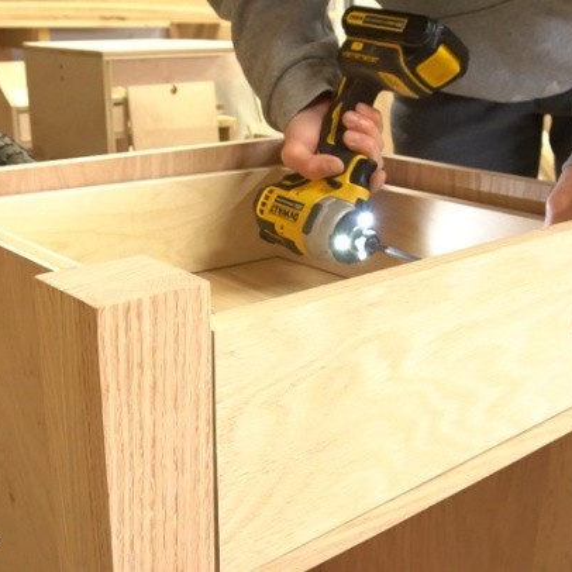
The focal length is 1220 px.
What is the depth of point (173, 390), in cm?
61.3
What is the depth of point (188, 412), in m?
0.621
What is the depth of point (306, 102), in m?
0.992
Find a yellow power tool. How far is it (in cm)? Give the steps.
Position in the image: (361, 81)
Edges: (299, 252), (417, 16)
Span in pixels = √((417 − 299)² + (252 − 16)²) = 264 px
Physical span ≈ 20.0 cm
Distance from the camera = focal length × physical span / span in pixels = 1220 × 20.0 / 264 = 92.4 cm
